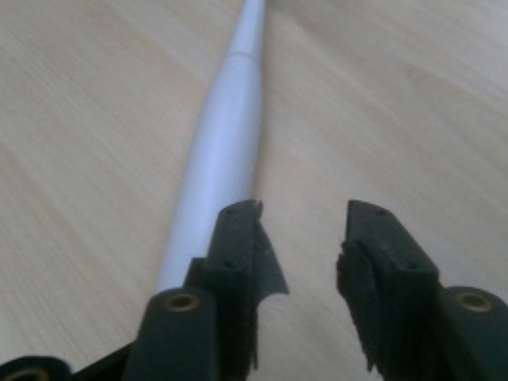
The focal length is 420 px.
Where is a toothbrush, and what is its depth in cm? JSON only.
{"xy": [220, 174], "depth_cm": 15.1}
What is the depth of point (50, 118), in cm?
18.4
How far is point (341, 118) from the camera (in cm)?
17.3
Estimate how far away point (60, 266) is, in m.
0.16
